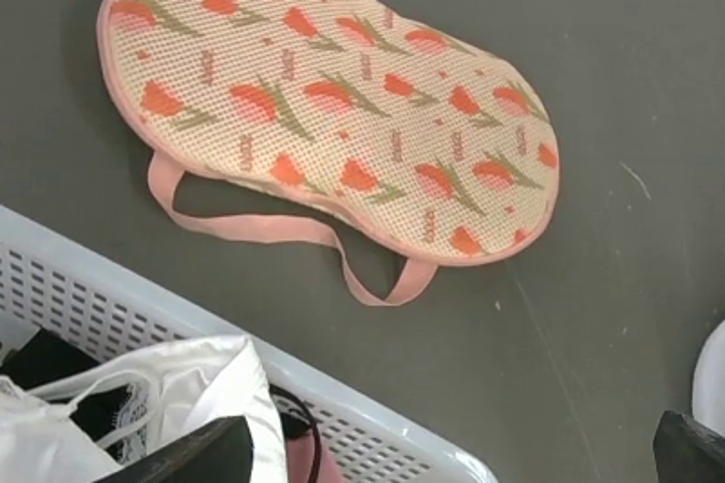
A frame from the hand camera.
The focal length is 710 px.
The bag at column 257, row 69 won't move. To reach it, does the fabric at column 188, row 382 go up or down in the image? -> up
Check this for me: is the bag at column 257, row 69 narrower than 90 millimeters? Answer yes or no. -> no
right or left: to end up in the horizontal centre of the frame, which way does the fabric at column 188, row 382 move? -> right
